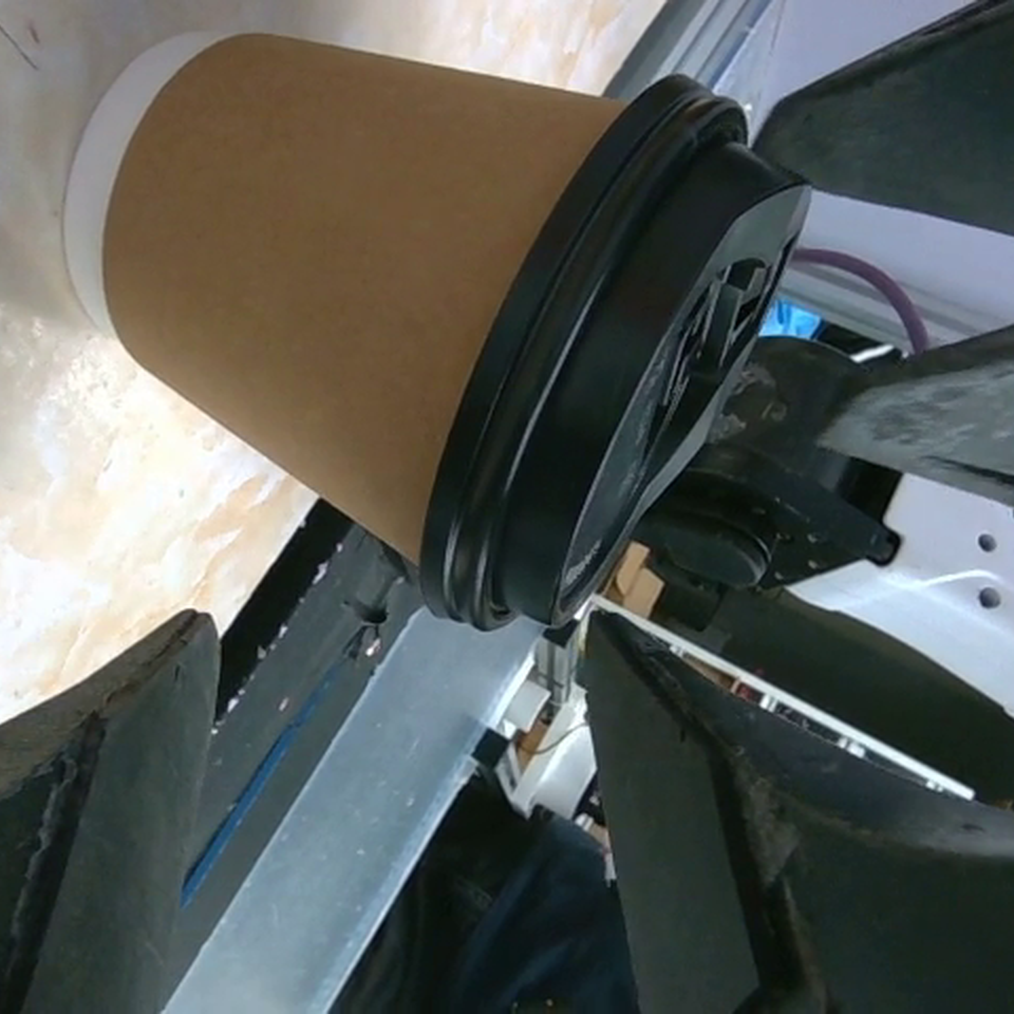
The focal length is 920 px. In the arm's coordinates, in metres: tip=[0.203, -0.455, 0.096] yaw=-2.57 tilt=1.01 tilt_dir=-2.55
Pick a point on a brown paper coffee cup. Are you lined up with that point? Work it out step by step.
Brown paper coffee cup: pixel (317, 184)
Going straight down, the gripper lands at: (50, 442)
Error right in the picture ≈ 0.022 m
Error up in the picture ≈ 0.060 m
Picture right, in the arm's axes = (cos(yaw), sin(yaw)) = (cos(-2.57), sin(-2.57)) = (-0.841, -0.541)
Picture up, in the arm's axes = (-sin(yaw), cos(yaw)) = (0.541, -0.841)
Move = error right × picture right + error up × picture up = 0.022 × (-0.841, -0.541) + 0.060 × (0.541, -0.841) = (0.014, -0.062) m
Target = tip + move = (0.203, -0.455) + (0.014, -0.062) = (0.217, -0.517) m
Distance to move = √(0.014² + (-0.062)²) = 0.064 m
Lined up (within 0.02 m)? 0.064 ≥ 0.02, so no
